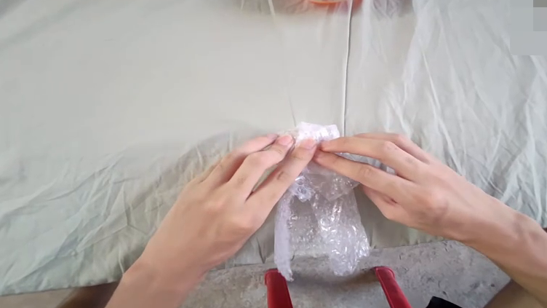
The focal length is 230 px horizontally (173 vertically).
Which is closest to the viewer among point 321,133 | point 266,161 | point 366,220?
point 266,161

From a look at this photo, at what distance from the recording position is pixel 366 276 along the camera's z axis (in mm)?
689

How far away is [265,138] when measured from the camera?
19.7 cm

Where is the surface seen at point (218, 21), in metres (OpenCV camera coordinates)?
(-0.062, -0.200, 0.262)

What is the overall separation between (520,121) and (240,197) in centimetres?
31.0

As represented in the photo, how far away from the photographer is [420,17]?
0.243 meters

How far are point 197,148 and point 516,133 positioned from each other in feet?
1.121

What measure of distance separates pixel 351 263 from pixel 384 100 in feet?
0.690

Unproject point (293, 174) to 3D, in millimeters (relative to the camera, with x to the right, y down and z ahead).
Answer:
(16, 20, 170)

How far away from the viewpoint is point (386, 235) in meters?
0.223

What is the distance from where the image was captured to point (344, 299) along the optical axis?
69.0 centimetres

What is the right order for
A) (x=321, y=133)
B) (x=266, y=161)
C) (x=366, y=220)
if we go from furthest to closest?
1. (x=366, y=220)
2. (x=321, y=133)
3. (x=266, y=161)

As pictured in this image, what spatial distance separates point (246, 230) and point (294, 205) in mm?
84

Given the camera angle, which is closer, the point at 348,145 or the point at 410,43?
the point at 348,145

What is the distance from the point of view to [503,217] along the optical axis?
168mm

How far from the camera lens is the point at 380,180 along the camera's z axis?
156 millimetres

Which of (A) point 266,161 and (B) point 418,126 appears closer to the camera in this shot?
(A) point 266,161

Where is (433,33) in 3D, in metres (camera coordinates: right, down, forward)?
(0.182, -0.180, 0.242)

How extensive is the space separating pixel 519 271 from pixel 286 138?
0.227m

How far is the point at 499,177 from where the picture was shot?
0.224m

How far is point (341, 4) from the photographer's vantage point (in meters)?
0.253

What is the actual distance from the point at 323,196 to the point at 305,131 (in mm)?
74

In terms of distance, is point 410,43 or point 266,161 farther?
point 410,43
